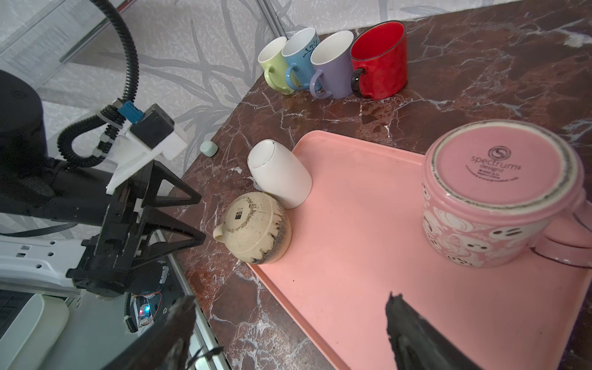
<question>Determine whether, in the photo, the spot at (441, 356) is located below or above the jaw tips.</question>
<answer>In the photo, the spot at (441, 356) is below the jaw tips.</answer>
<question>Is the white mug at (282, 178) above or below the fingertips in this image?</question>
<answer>The white mug at (282, 178) appears above the fingertips in the image.</answer>
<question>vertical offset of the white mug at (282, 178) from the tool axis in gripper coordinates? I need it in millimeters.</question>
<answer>Move 45 millimeters down.</answer>
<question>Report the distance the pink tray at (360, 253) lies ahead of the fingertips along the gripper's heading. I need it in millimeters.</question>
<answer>150 millimeters or so.</answer>
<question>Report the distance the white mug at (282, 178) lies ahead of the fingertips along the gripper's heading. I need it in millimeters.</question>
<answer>231 millimeters or so.</answer>
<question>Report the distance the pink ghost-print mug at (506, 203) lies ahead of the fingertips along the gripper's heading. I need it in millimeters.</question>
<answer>56 millimeters or so.</answer>
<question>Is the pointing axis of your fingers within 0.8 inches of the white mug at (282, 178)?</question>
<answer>Nope</answer>
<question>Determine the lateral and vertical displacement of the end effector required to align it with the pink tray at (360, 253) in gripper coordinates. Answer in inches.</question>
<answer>Go 3.7 inches right and 4.4 inches down.</answer>
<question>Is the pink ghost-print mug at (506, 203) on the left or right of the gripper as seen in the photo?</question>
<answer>Right, I think.</answer>
